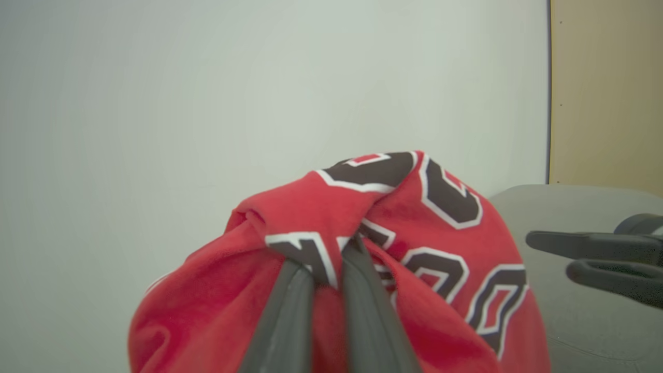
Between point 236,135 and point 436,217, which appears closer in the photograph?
point 436,217

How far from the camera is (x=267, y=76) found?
0.508 m

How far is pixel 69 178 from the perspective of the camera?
15.05 inches

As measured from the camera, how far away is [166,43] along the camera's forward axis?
428mm

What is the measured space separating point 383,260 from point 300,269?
0.034 m

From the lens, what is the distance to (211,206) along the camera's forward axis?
50.2 centimetres

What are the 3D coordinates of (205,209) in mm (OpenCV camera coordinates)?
(-256, 19, 497)

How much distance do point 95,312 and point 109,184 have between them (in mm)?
222

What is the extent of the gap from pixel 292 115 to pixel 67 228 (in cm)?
43.8

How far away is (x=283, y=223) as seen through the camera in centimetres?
8.4

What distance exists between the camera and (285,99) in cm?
52.4

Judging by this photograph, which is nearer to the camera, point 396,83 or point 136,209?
point 136,209

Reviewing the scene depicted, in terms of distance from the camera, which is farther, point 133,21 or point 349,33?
point 349,33

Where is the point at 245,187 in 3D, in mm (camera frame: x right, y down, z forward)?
(-187, -25, 529)

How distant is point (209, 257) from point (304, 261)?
4.0 centimetres

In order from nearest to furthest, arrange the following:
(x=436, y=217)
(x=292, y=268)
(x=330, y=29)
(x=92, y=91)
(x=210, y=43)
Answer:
1. (x=292, y=268)
2. (x=436, y=217)
3. (x=92, y=91)
4. (x=210, y=43)
5. (x=330, y=29)

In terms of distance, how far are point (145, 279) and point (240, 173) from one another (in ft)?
0.862

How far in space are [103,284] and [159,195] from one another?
0.177m

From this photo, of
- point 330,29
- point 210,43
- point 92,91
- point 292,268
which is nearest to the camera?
point 292,268

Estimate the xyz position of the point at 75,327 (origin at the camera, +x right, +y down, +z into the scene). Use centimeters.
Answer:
(-43.9, 21.6, 39.8)

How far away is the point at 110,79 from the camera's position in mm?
394

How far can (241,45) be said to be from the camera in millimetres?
479

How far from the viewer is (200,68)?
460mm
